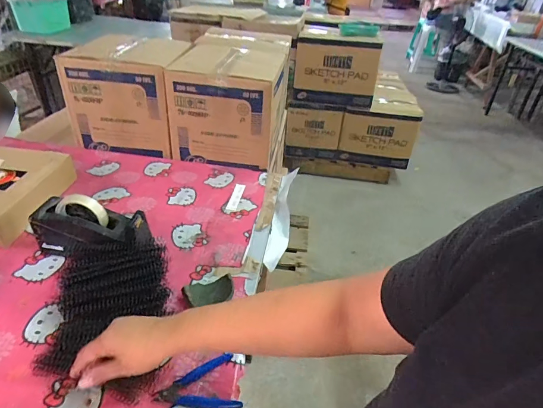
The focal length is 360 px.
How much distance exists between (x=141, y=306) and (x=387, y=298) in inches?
16.84

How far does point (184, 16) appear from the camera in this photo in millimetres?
1954

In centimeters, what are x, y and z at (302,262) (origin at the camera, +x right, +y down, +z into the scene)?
(14.0, 26.7, 164.2)

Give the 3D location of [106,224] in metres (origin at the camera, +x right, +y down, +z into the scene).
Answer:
(-0.312, 0.039, 0.691)

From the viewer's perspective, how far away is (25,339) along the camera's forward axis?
0.570 m

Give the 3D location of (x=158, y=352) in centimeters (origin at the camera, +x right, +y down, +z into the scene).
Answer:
(-13.8, 18.2, 44.5)

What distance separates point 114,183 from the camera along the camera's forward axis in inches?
36.79

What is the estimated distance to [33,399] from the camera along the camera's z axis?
1.629ft

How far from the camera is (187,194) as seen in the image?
91.0cm

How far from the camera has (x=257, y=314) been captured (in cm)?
43.7

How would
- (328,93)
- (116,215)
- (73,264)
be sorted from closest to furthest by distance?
(73,264) → (116,215) → (328,93)

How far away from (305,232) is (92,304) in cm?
129.3

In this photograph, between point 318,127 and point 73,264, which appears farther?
point 318,127

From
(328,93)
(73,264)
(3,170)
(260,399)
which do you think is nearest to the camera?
(73,264)

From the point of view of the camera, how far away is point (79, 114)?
98.9 cm

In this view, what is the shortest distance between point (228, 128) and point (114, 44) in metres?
0.488

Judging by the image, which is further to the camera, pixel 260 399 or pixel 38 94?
pixel 38 94

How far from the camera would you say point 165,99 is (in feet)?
3.095

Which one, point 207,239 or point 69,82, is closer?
point 207,239

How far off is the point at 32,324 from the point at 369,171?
209.0cm

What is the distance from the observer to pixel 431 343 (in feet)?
0.852

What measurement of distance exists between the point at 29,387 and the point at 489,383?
572 mm

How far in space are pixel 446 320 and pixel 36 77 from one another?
2.655 metres
